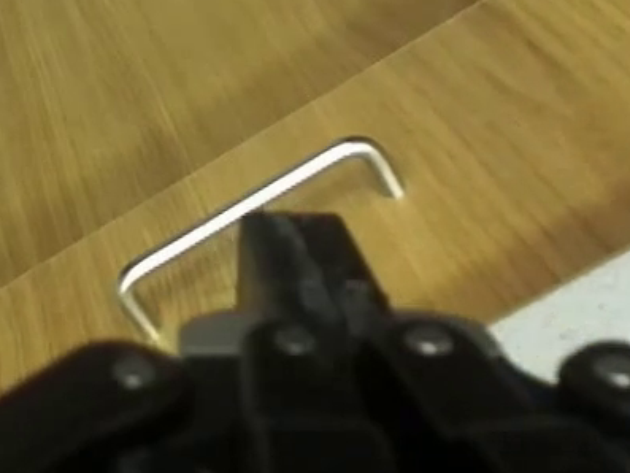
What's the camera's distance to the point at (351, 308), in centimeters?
14.3 cm

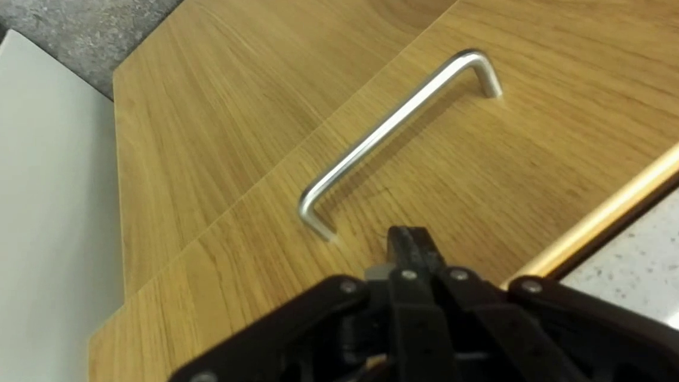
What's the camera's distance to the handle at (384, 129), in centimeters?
22.0 cm

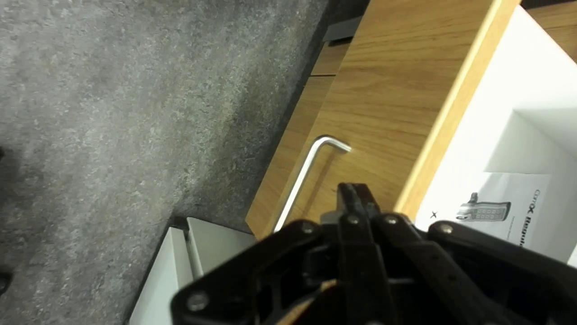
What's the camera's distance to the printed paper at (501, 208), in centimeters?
37.3 cm

